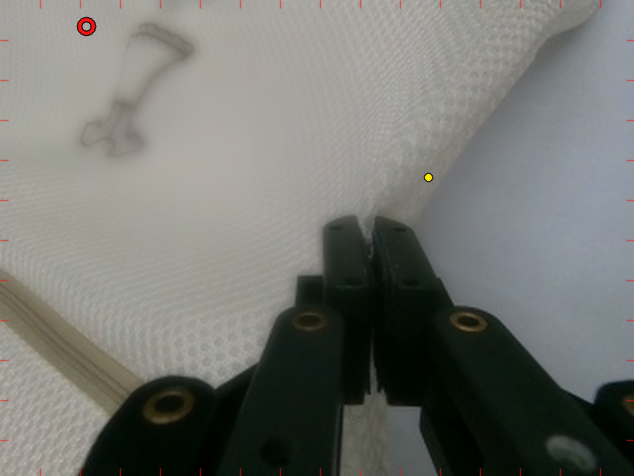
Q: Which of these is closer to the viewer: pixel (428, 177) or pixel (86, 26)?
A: pixel (428, 177)
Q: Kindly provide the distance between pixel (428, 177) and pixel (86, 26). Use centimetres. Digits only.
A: 24.7
